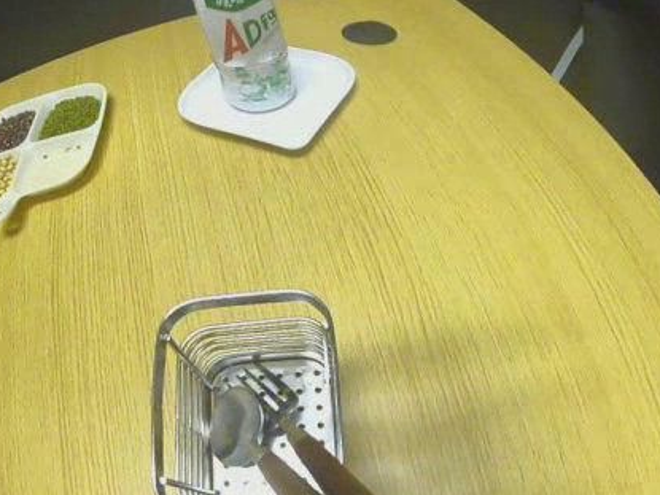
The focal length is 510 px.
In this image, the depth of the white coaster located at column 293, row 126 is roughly 397 millimeters.
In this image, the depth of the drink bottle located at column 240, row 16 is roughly 333 millimeters.
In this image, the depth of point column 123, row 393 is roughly 273 millimeters.
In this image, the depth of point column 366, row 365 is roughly 276 millimeters.
